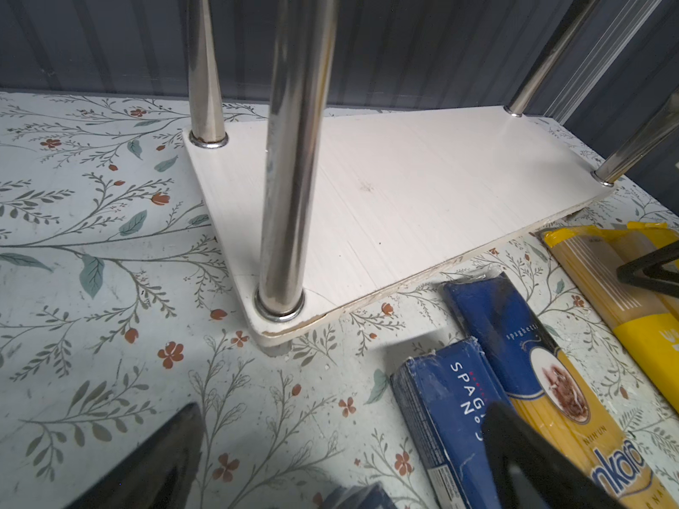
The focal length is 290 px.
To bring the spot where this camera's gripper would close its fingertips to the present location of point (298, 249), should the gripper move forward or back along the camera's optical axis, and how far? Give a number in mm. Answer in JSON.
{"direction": "forward", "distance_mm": 30}

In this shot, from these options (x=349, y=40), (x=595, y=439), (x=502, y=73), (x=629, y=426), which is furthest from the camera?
(x=502, y=73)

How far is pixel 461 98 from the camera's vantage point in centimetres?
60.3

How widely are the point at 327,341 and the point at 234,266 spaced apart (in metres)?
0.10

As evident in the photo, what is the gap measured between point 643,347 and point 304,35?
0.41 m

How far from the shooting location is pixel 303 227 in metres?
0.11

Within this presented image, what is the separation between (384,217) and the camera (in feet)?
0.78

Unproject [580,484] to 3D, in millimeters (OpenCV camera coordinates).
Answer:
(53, 48, 62)

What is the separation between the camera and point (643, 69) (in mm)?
578

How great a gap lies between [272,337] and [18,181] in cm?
28.4

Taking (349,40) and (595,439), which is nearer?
(595,439)

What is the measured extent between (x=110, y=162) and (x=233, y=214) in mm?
191

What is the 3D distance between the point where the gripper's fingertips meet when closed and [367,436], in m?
0.13

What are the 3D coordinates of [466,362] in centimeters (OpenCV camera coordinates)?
(9.3, 7.4, 20.7)

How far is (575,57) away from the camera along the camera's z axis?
62.5 centimetres

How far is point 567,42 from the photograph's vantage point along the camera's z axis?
37.6 centimetres

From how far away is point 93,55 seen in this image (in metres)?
0.36

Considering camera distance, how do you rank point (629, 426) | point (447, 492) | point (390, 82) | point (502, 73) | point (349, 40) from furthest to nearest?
1. point (502, 73)
2. point (390, 82)
3. point (349, 40)
4. point (629, 426)
5. point (447, 492)

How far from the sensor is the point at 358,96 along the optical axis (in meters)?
0.52

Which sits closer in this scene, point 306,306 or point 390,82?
point 306,306

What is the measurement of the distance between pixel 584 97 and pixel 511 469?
899 mm

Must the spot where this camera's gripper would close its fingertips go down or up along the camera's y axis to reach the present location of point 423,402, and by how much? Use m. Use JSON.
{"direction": "down", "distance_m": 0.040}

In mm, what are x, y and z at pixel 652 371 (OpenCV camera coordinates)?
(307, 108, 276)

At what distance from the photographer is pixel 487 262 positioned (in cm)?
33.1

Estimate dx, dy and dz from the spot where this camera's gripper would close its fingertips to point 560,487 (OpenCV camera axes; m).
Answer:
(0.049, -0.002, -0.031)

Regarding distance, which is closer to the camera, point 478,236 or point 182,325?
point 182,325

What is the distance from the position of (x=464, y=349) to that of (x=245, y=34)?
45.6 cm
